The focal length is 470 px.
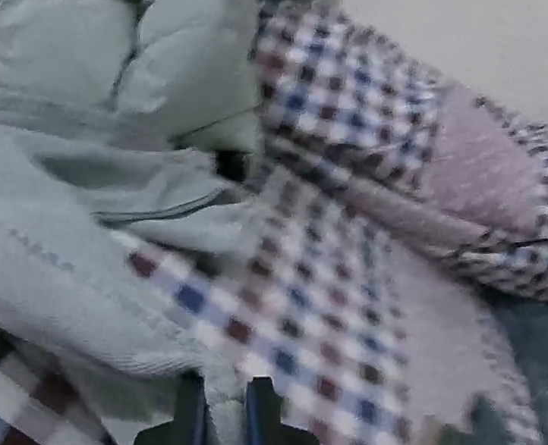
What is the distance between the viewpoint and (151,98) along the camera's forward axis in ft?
1.358

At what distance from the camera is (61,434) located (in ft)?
0.747

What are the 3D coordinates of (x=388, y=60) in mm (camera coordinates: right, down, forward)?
(209, -294, 792)

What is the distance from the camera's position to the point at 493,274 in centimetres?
80.6

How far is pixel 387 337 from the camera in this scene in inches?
20.57

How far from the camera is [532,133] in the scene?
2.900 ft

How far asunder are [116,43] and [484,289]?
84.9 centimetres

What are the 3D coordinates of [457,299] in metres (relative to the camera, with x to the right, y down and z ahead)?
(0.332, 0.132, 0.789)

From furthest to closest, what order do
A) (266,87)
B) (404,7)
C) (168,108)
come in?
(404,7), (266,87), (168,108)

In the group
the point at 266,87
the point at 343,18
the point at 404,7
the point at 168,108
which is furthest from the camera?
the point at 404,7

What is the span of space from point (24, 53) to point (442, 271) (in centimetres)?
75.9

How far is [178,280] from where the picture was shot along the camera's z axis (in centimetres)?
38.8

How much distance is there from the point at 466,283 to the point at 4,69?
2.811ft

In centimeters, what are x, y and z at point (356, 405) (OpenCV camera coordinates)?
(8.0, 16.9, 40.9)

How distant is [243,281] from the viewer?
0.444 m

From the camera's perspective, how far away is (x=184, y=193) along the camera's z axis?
0.399m

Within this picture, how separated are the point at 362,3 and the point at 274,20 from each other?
0.479 metres

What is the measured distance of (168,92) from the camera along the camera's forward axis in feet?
1.381

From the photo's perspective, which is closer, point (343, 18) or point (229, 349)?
point (229, 349)

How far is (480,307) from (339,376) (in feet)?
1.822

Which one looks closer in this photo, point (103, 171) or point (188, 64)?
point (103, 171)

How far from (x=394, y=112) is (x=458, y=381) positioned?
0.409 m
